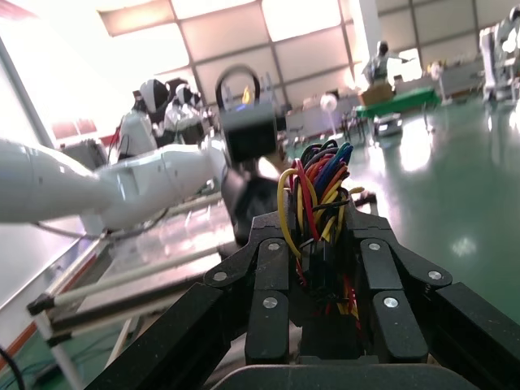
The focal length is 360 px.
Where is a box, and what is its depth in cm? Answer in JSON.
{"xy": [377, 95], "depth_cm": 574.1}
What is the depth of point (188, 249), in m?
1.253
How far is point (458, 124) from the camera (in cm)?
519.5
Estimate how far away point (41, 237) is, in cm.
337.4
